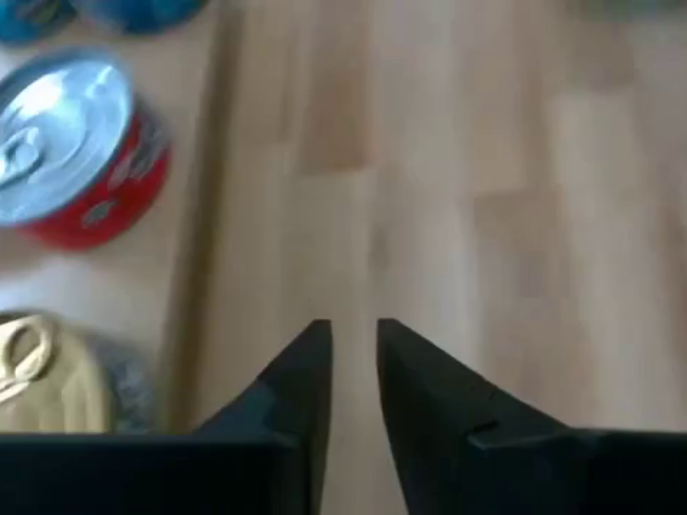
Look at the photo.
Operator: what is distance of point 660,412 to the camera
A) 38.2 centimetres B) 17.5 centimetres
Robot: B
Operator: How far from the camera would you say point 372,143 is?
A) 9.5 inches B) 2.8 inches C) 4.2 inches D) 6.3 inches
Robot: A
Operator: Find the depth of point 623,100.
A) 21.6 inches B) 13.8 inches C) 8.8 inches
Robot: C
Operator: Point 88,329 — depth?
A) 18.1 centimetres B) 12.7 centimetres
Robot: A
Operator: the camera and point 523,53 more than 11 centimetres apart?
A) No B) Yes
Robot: B
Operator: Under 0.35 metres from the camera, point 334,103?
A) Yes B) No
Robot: A
